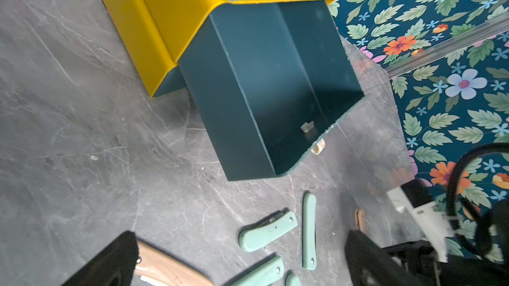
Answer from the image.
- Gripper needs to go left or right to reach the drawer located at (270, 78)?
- right
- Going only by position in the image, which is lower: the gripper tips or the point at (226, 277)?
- the point at (226, 277)
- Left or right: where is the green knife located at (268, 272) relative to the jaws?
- right
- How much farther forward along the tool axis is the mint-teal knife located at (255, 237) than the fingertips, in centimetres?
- approx. 11 cm
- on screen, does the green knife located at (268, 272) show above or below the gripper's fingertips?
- below
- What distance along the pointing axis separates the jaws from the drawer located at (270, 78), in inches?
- approx. 7 in
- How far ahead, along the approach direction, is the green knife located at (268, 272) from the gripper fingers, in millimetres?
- approx. 90 mm
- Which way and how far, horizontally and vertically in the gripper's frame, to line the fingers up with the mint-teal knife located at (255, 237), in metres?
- right 0.01 m and down 0.15 m
